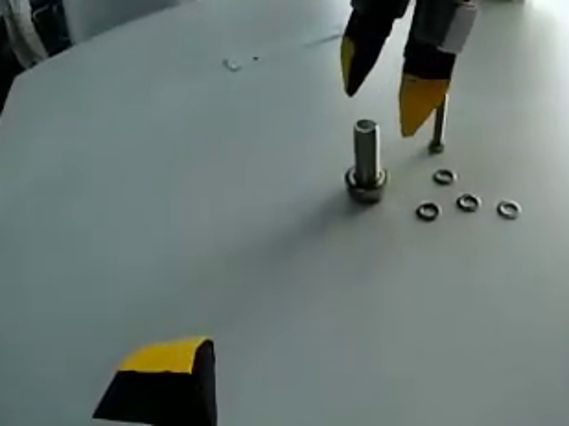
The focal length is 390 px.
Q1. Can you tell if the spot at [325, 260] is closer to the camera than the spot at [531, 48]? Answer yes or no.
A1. yes

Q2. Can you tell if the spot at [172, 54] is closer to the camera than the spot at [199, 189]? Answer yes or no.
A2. no

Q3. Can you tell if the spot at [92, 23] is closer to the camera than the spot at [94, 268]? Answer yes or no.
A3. no

